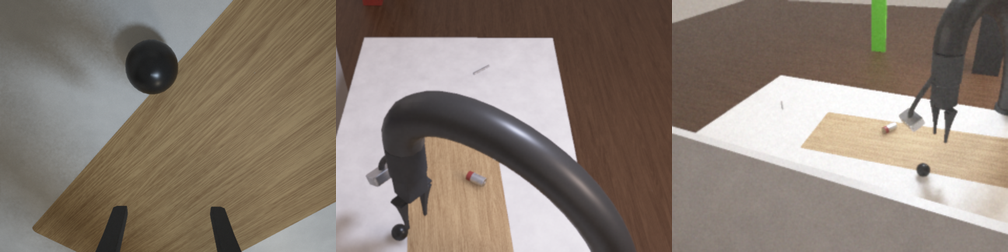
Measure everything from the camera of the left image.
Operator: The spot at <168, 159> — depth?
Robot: 21.9 cm.
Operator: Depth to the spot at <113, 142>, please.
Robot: 21.2 cm.
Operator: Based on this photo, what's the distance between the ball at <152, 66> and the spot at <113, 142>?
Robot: 10.6 cm.
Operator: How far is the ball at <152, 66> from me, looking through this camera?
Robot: 13.5 cm.
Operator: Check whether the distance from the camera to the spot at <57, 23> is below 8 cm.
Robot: No.
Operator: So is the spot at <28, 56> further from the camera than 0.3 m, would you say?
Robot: No.
